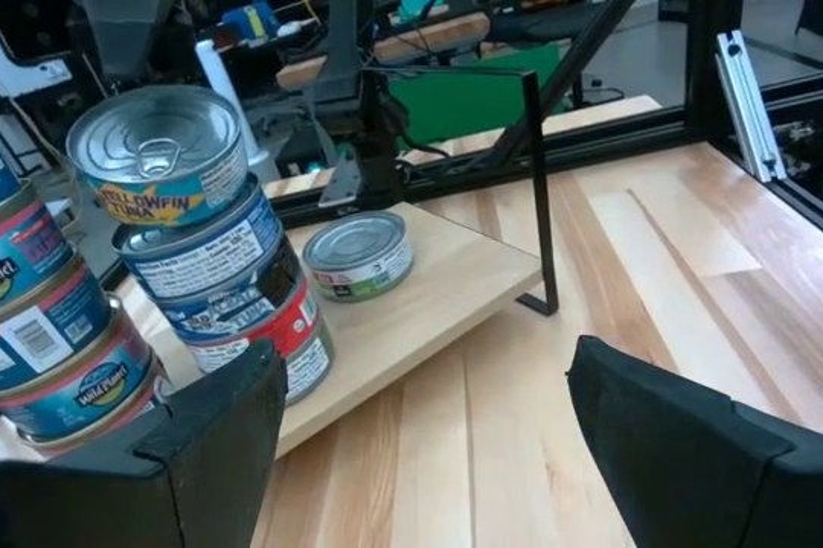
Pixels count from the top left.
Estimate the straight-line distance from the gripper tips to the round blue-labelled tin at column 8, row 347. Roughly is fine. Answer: 9 in
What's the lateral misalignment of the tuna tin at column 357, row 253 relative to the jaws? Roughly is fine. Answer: left by 1 in
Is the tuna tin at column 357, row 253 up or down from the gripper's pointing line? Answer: down
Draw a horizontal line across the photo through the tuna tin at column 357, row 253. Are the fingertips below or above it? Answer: below
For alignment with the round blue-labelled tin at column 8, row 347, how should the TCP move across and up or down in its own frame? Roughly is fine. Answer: left by 7 in / down by 2 in
